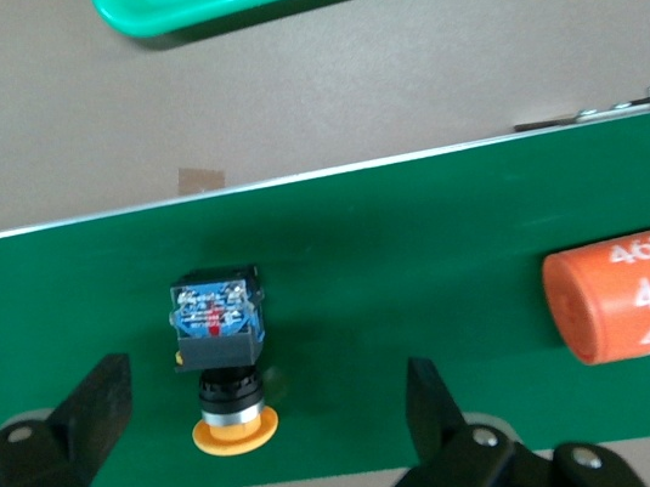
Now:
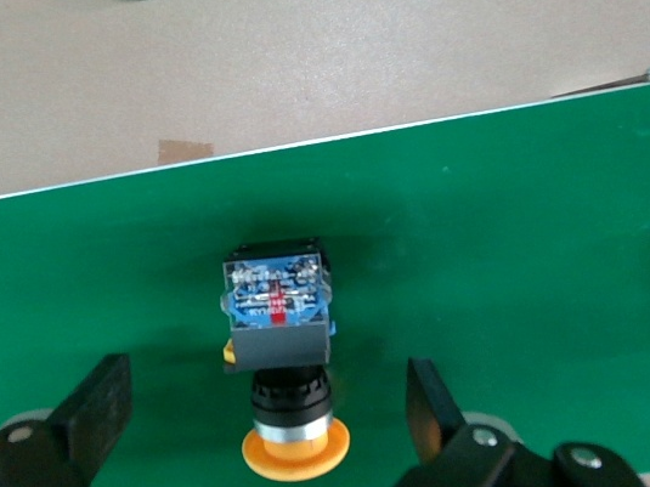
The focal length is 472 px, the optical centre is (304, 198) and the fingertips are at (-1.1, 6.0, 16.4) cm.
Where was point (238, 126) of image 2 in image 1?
[246, 156]
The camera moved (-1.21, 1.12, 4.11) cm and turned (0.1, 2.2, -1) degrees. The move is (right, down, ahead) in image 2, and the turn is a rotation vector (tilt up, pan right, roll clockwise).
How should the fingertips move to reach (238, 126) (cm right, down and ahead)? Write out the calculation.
Same point in image 1: (246, 156)
Lens distortion: small
Without the rotation = (246, 156) rotated by (-0.1, -2.2, 1) degrees = (228, 155)
Disparity in y = 155 - 126 = 29 px
Pixels from centre = 155 - 198 = -43 px
Depth = (focal length * move down - pixels from centre * move ahead) / disparity = (472 * 1.12 - (-43) * 4.11) / 29 = (528.64 - (-176.73)) / 29 = 705.37 / 29 = 24.3 cm
Right of the camera = (x - centre x) * depth / focal length = (238 - 304) * 24.3 / 472 = -3.4 cm
Down from the camera = (y - centre y) * depth / focal length = (126 - 198) * 24.3 / 472 = -3.7 cm
Offset = (right, down, depth) - fingertips = (-3.4, -3.7, 24.3) - (-1.1, 6.0, 16.4) = (-2.3, -9.7, 7.9) cm
Between the fingers? no
